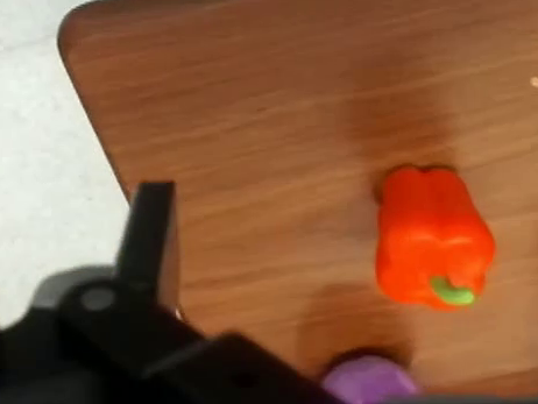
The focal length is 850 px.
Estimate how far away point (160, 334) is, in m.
0.108
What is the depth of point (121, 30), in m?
0.354
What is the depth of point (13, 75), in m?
1.222
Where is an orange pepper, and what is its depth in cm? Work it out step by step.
Pixel: (438, 243)
Edge pixels: (432, 306), (440, 169)
Apparent size = √((440 - 432)² + (306 - 169)²) = 137 px
True size ≈ 6.0 cm
Distance from the camera = focal length × true size / apparent size = 850 × 6.0 / 137 = 37.2 cm
